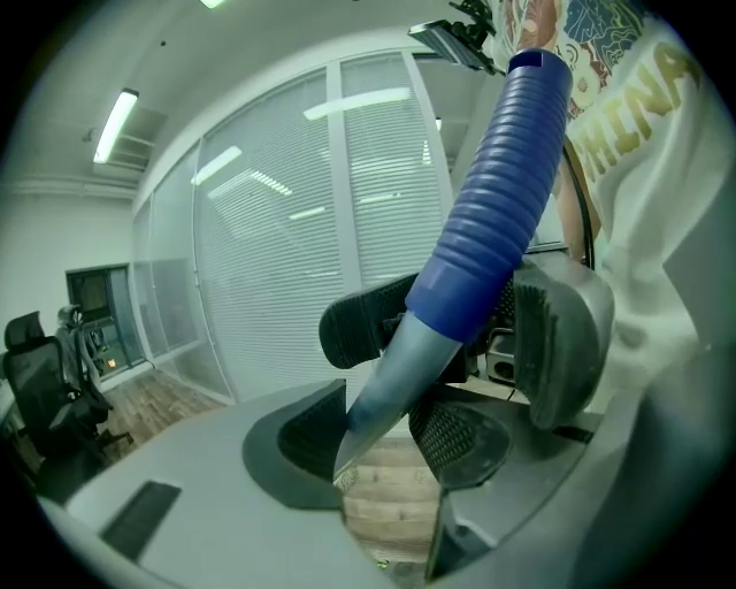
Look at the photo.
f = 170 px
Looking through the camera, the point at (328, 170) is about 76.0 cm away.
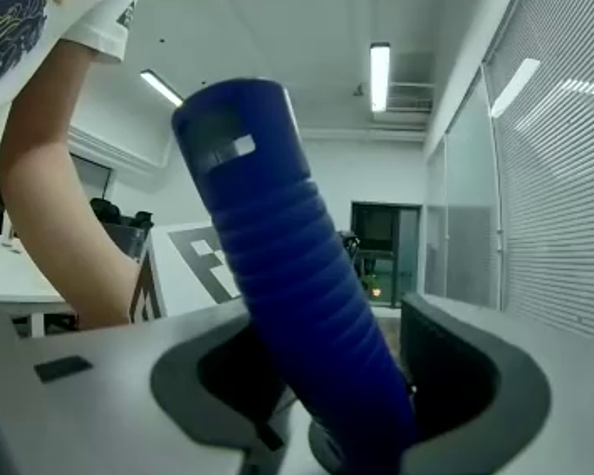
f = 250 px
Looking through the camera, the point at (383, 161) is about 417.5 cm away.
